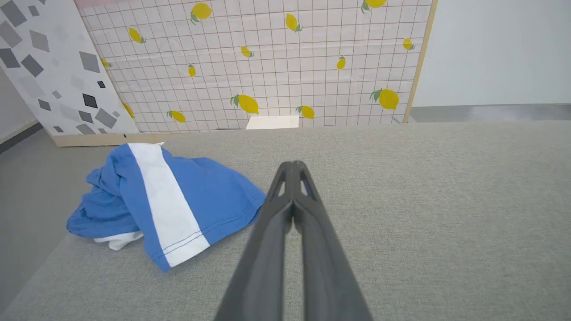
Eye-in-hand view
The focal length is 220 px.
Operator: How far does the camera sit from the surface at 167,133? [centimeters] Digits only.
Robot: 106.7
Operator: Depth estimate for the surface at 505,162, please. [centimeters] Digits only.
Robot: 30.8
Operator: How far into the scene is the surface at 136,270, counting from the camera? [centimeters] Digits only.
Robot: 22.7
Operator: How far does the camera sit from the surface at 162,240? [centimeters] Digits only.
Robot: 21.5
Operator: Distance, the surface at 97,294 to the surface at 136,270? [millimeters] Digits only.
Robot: 42
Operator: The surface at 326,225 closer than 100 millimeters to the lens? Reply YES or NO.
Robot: YES.
